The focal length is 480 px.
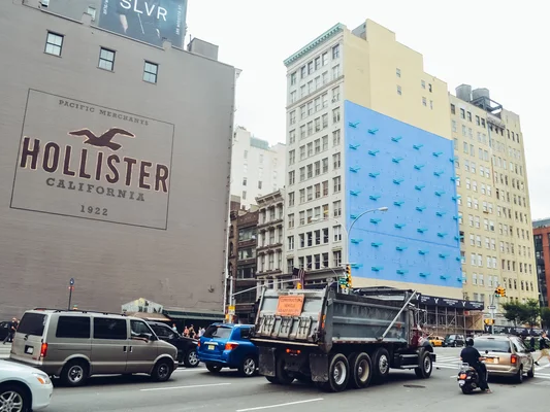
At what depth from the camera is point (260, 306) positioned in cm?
1528

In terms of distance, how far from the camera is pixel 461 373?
14629 mm

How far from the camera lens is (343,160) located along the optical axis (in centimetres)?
6138

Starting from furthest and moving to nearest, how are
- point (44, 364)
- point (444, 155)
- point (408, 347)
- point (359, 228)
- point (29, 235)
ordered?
point (444, 155) > point (359, 228) > point (29, 235) > point (408, 347) > point (44, 364)

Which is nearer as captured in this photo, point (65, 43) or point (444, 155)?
point (65, 43)

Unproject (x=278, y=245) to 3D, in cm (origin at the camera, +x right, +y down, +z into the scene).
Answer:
(45, 576, 6889)

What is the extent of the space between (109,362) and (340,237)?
156 ft

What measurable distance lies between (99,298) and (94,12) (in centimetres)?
2657

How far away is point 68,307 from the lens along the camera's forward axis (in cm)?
3129

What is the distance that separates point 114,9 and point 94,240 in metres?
21.4

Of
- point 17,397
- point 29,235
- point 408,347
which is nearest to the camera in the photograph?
point 17,397

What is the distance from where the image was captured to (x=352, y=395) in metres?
13.4

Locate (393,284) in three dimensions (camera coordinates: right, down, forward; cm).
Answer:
(1509, 1004, 6069)

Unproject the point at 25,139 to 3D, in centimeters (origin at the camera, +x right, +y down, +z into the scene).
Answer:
(-1748, -466, 3304)

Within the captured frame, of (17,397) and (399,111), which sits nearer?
(17,397)

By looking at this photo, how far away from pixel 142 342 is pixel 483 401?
32.8 ft

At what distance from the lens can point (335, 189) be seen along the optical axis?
203 ft

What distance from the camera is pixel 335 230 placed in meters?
60.6

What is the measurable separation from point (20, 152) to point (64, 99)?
17.0 feet

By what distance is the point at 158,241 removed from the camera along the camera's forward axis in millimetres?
36907

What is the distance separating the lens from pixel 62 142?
3410cm

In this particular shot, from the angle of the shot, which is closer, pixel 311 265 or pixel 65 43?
pixel 65 43

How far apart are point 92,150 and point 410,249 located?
44216 millimetres
